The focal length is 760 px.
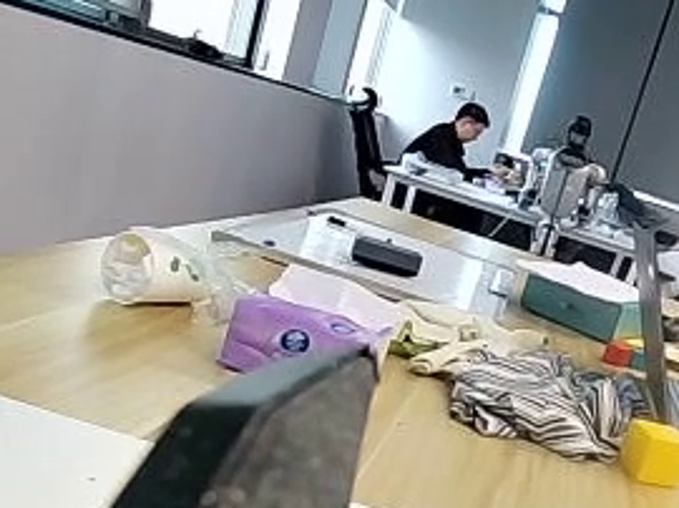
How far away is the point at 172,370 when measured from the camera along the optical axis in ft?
2.063

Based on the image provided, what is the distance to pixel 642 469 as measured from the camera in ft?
2.054

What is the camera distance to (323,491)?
8.5 centimetres

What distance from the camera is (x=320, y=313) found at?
0.658 meters

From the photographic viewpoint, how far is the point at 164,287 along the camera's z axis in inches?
30.06

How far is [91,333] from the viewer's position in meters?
0.665

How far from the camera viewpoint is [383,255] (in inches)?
46.68

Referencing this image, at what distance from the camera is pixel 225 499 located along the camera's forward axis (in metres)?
0.066

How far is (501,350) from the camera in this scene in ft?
2.777
